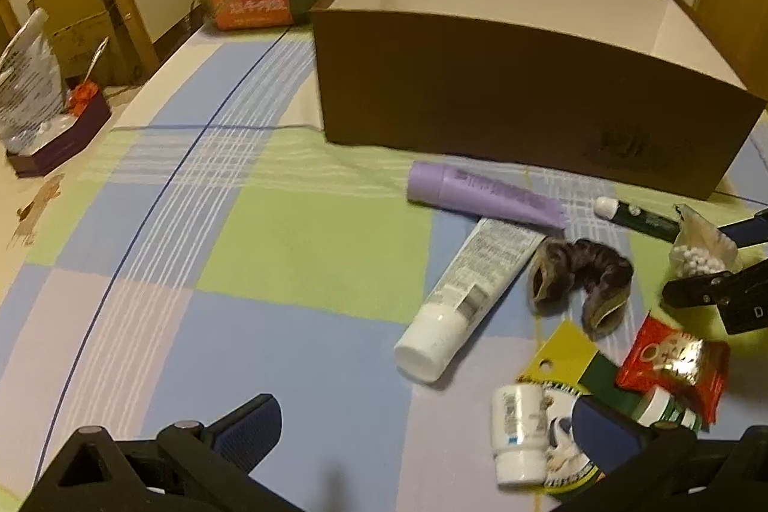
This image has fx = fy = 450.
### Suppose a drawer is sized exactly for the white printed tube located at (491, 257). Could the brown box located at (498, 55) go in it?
no

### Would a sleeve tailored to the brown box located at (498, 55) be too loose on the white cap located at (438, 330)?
yes

